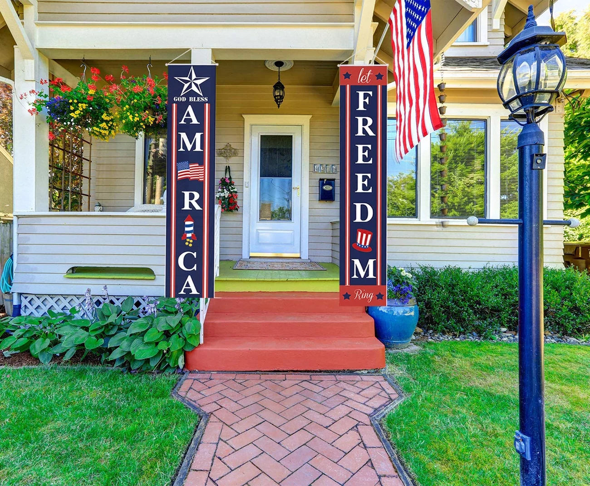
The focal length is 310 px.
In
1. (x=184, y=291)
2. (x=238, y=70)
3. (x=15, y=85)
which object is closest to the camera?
(x=184, y=291)

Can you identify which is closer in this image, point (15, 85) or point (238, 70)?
point (15, 85)

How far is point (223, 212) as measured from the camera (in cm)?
502

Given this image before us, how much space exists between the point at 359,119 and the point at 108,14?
317 centimetres

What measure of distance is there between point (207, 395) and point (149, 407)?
429 millimetres

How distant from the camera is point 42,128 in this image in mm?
3602

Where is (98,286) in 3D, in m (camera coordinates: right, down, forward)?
(-2.27, 0.50, 3.58)

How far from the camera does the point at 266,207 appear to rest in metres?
5.11

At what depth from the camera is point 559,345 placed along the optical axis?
3.83m

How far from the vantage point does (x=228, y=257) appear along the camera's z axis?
5062 mm

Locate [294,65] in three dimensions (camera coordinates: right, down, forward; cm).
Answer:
(0, -249, 436)

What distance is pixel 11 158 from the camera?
5.83 m

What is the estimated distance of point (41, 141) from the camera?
3588 mm

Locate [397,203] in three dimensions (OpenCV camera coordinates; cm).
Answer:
(164, -63, 495)

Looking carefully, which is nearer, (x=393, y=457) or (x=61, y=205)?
(x=393, y=457)

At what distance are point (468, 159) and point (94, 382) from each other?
18.3ft

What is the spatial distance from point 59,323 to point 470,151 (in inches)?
233

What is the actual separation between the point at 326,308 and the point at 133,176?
3768mm

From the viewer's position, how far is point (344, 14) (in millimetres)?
3527

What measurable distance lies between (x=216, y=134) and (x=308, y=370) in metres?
3.96

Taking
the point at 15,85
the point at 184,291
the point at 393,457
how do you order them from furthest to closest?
the point at 15,85, the point at 184,291, the point at 393,457

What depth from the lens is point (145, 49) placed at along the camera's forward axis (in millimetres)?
3521

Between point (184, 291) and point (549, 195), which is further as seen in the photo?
point (549, 195)
